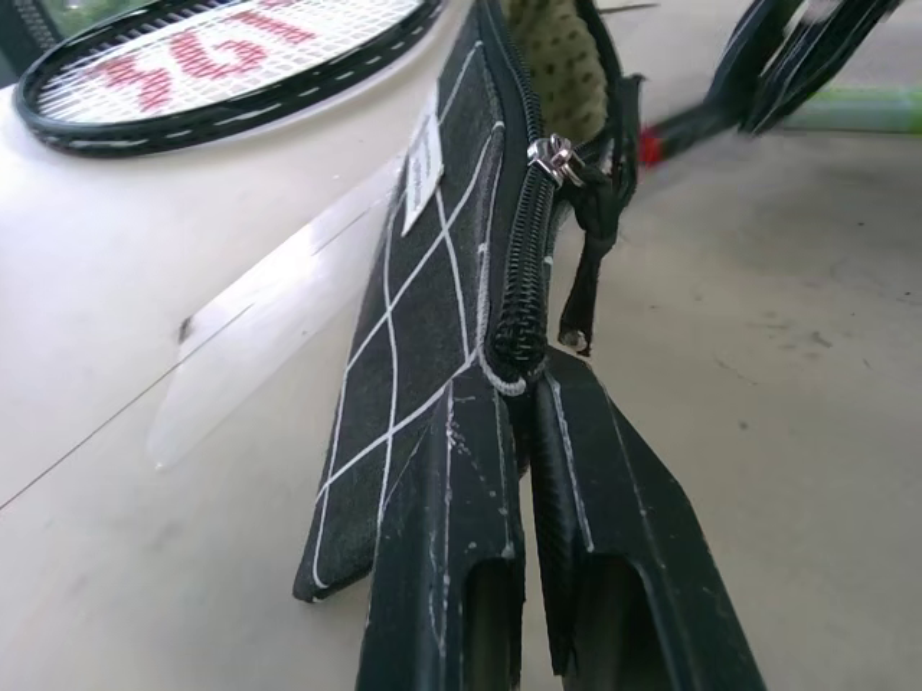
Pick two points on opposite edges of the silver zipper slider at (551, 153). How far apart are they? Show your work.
Actual span ≈ 1.0 cm
Edges: (536, 140), (580, 177)
Apparent span = √((580 − 536)² + (177 − 140)²) = 57 px
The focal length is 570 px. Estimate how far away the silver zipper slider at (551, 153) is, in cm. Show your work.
Depth = focal length × actual span ÷ apparent span = 570 × 1.0 ÷ 57 = 10.0 cm
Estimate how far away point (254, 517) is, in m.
0.177
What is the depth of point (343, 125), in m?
0.352
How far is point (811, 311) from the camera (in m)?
0.206
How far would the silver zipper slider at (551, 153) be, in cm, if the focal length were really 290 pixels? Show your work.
Depth = focal length × actual span ÷ apparent span = 290 × 1.0 ÷ 57 = 5.1 cm
